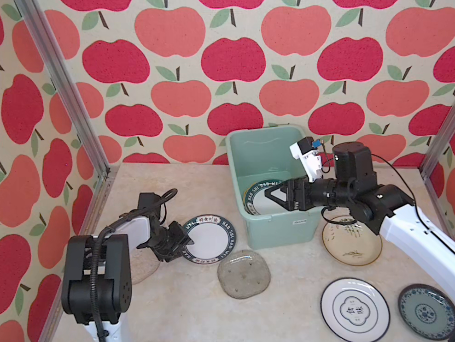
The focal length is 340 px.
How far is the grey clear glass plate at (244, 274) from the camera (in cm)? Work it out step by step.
Opposite edges: (225, 256), (262, 293)
Real size ≈ 15.1 cm
Apparent size = √((262 - 225)² + (293 - 256)²) = 52 px
Depth = focal length · real size / apparent size = 340 · 15.1 / 52 = 98.7 cm
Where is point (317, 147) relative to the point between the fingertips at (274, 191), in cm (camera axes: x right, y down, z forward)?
8.5, -9.0, -6.5
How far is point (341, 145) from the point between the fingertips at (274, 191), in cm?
19.2
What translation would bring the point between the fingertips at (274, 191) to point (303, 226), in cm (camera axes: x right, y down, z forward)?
9.6, 9.2, 18.0
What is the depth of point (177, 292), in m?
0.937
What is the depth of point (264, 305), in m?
0.913
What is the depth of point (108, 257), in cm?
54.0
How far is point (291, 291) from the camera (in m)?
0.937
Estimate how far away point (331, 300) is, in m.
0.914
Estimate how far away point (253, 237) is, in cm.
97.6
